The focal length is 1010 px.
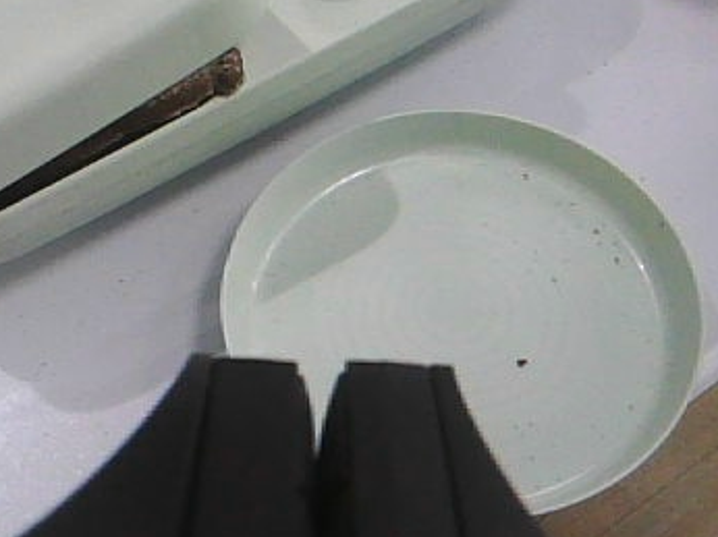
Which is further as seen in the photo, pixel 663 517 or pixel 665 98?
pixel 663 517

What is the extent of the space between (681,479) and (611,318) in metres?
0.89

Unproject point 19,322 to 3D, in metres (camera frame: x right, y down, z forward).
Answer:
(-0.139, 0.022, 0.416)

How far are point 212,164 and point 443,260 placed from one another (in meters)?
0.12

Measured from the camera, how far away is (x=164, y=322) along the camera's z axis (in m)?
0.42

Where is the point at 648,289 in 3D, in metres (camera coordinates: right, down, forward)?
(0.116, 0.008, 0.415)

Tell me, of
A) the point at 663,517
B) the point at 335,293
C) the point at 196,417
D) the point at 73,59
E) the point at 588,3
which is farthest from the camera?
the point at 663,517

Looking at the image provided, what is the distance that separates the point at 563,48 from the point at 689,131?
7.4cm

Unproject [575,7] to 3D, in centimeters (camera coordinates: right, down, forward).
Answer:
(11.0, -13.3, 51.5)

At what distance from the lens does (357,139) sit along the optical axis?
444mm

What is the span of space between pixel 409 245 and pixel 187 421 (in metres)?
0.33

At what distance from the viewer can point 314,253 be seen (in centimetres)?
42.7

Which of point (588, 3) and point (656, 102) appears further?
point (588, 3)

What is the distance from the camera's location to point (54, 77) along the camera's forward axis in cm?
35.4

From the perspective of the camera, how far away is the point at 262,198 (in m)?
0.42

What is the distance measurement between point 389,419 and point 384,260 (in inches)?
12.71

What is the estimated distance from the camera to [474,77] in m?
0.49

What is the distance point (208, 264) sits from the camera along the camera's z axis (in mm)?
431

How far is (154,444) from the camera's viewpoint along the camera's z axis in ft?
0.31

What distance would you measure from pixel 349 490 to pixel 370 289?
327mm

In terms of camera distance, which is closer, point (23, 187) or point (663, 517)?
point (23, 187)

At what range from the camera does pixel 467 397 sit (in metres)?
0.39

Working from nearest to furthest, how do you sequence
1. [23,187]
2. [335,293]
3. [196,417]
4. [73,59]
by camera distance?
1. [196,417]
2. [73,59]
3. [23,187]
4. [335,293]
